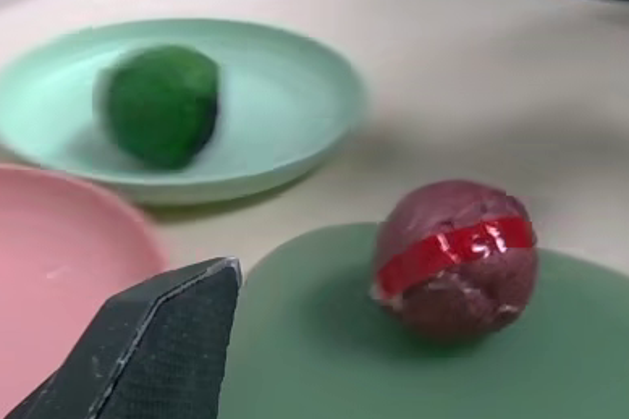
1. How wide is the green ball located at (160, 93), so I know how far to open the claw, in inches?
2.2 in
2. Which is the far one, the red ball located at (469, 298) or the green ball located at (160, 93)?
the green ball
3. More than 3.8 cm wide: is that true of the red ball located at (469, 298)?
yes
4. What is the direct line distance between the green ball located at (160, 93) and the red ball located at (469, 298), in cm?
17.9 cm
